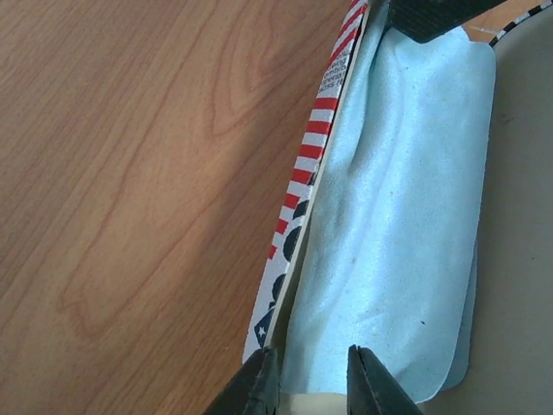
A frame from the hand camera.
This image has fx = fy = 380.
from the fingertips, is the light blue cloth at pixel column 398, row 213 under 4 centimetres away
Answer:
No
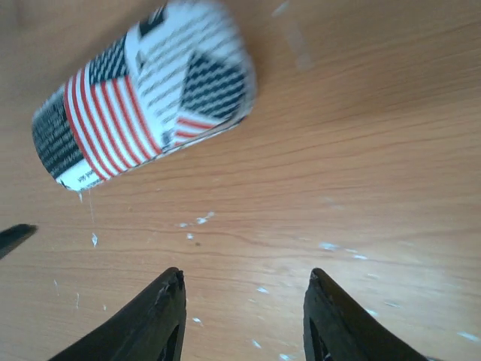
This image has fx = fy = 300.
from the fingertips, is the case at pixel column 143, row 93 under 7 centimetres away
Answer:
No
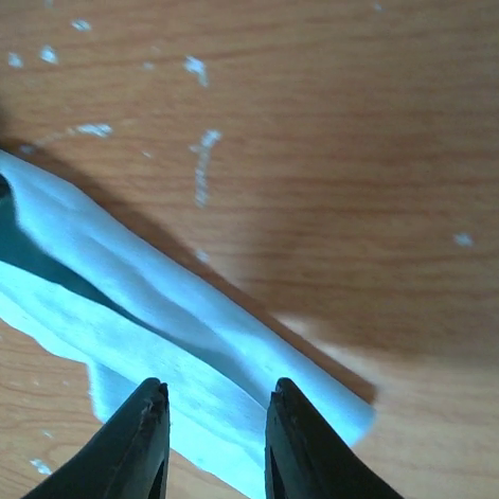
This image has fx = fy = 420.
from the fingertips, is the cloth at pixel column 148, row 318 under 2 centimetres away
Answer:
No
